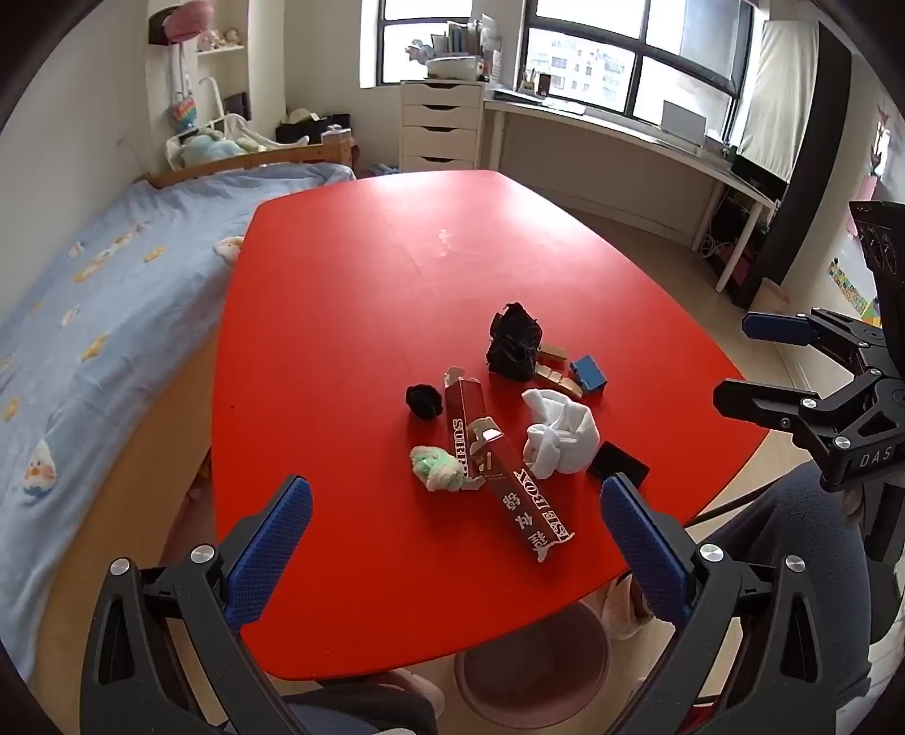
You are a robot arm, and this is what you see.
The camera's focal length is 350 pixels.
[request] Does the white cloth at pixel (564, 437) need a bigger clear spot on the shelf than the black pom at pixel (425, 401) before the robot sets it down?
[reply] yes
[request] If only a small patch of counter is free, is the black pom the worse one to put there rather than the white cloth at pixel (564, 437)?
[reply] no
